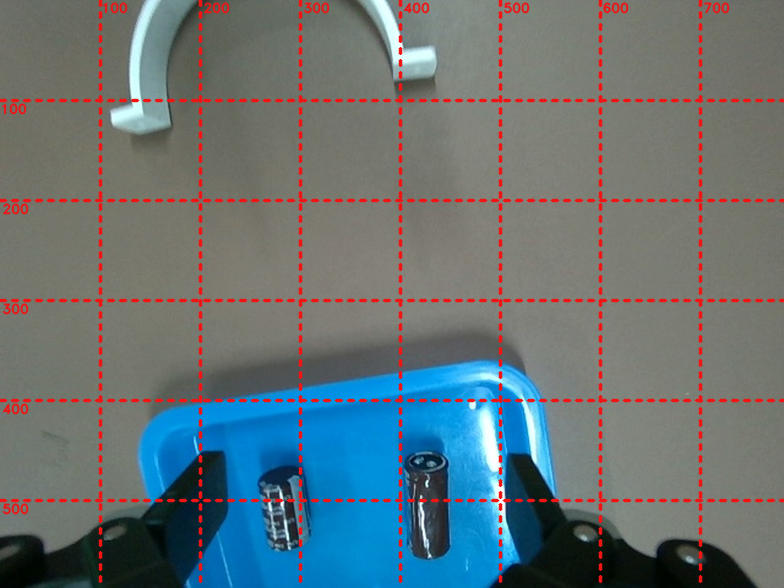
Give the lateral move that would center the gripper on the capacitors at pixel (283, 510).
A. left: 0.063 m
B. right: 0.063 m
A.
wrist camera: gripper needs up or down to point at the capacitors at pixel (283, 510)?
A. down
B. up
A.
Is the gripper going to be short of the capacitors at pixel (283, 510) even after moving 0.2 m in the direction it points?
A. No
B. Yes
A.
